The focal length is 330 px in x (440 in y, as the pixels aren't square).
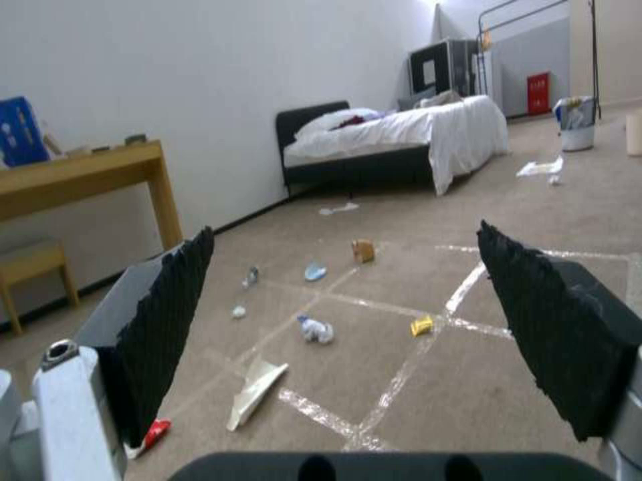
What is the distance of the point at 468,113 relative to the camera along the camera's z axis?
305.9 centimetres

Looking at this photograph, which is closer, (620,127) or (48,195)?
(48,195)

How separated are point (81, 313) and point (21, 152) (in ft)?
2.779

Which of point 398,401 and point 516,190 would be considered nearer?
point 398,401

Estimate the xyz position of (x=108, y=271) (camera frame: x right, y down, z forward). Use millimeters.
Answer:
(-1806, 201, 2725)

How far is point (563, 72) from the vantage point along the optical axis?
5.693 meters

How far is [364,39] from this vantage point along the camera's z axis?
518.5 cm

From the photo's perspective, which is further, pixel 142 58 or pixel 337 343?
pixel 142 58

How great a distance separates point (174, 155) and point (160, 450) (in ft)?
8.370

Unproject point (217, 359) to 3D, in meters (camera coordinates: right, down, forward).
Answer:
(-0.433, 0.373, 1.344)

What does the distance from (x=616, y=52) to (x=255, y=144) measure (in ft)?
17.900

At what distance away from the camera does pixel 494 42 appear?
614.0 centimetres

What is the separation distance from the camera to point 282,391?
1.077 metres

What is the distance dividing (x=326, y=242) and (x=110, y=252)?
1.864m

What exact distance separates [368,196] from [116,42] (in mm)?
2483

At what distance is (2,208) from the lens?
218.5 centimetres

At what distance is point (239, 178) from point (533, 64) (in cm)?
559.8

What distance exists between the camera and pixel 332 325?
4.489ft

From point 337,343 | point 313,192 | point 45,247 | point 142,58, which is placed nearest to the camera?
point 337,343

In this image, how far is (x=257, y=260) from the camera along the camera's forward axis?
237.9 cm

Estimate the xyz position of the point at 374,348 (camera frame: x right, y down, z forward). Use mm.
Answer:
(186, 292, 1168)

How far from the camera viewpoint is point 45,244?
2.281m

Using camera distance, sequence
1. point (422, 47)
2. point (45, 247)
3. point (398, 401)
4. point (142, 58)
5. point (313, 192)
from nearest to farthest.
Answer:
point (398, 401)
point (45, 247)
point (142, 58)
point (313, 192)
point (422, 47)
